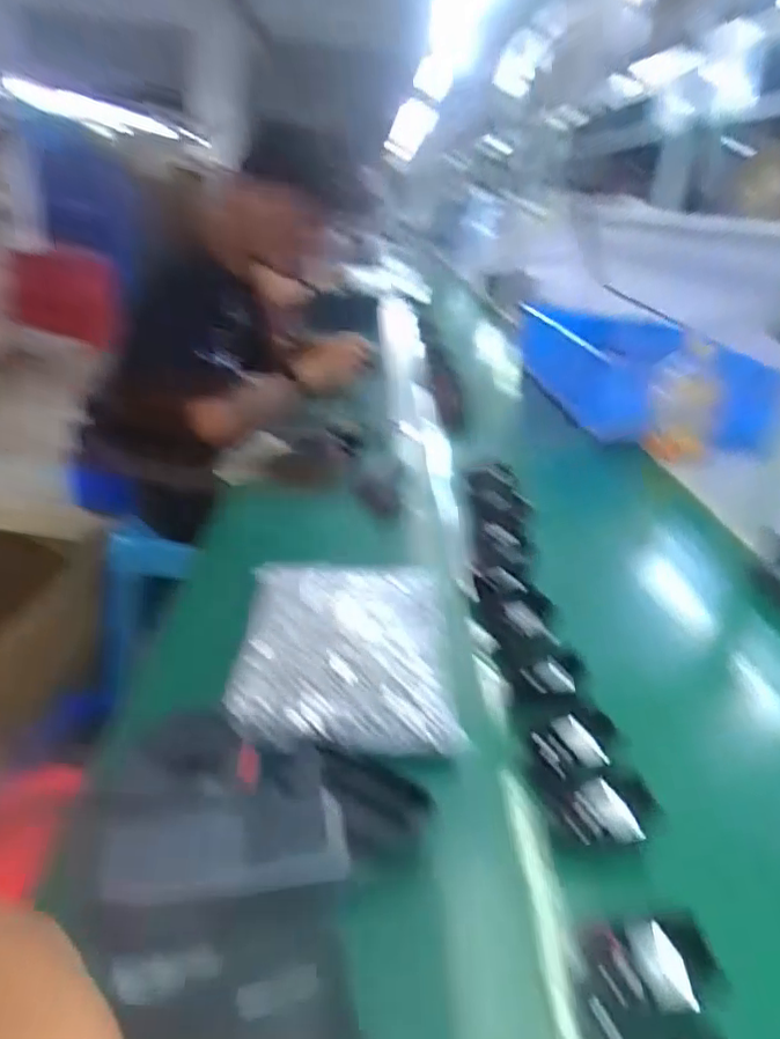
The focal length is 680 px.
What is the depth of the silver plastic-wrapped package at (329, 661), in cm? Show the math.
Edge pixels: (221, 700), (453, 700)
Real size: about 20.0 cm
Size in pixels = 453 - 221 = 232 px
Depth = focal length * real size / size in pixels = 680 * 20.0 / 232 = 58.6 cm
